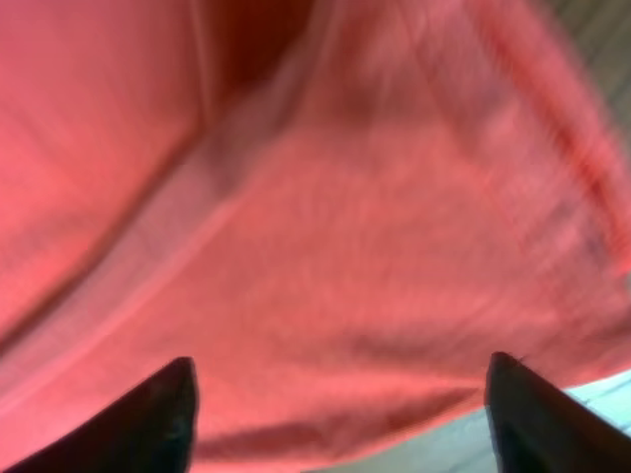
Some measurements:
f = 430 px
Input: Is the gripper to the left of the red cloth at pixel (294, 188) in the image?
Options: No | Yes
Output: No
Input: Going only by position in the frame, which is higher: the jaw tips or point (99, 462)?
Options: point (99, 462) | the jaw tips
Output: the jaw tips
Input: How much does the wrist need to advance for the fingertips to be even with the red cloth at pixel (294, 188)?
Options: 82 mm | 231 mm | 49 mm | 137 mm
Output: 82 mm
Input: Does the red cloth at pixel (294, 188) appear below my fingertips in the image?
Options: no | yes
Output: no
